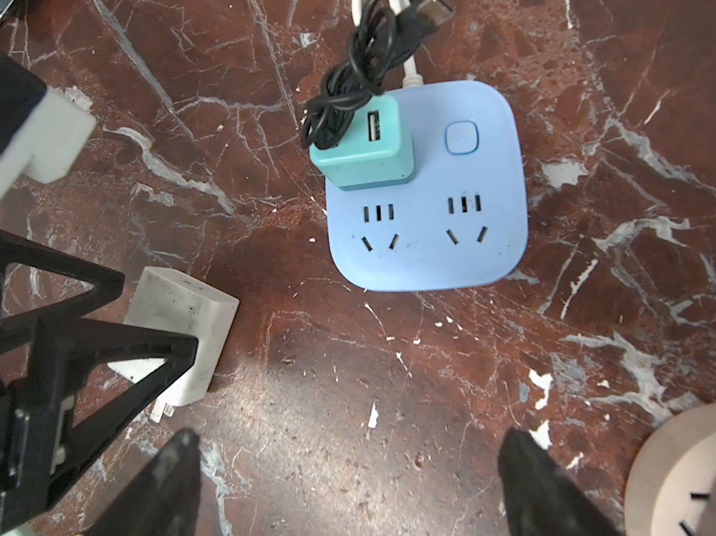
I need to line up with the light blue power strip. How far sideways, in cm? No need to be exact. 4 to the right
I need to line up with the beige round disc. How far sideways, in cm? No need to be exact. 13 to the right
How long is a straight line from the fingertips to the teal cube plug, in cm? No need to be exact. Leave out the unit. 11
